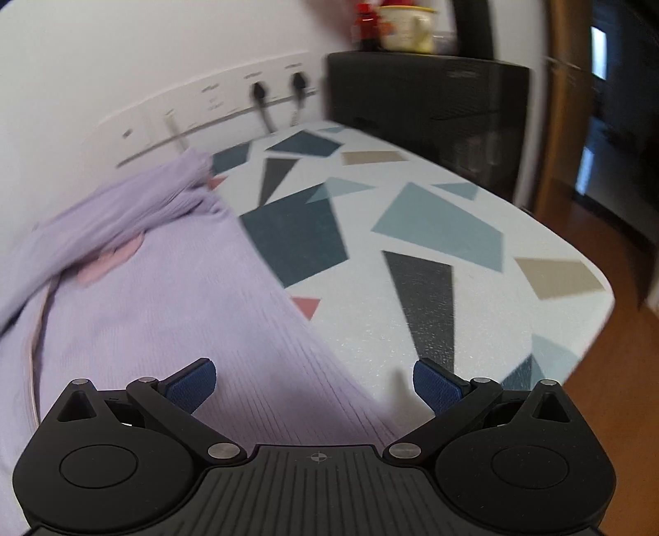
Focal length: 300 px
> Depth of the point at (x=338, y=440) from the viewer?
~157 mm
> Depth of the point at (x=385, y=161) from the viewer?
~389 mm
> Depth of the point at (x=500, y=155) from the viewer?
~471 mm
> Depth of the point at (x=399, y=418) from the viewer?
~162 mm
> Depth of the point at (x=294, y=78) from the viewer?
~510 mm
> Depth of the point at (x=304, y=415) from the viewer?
~171 mm
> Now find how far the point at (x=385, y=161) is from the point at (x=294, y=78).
~304 mm
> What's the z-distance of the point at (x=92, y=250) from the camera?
~300 mm
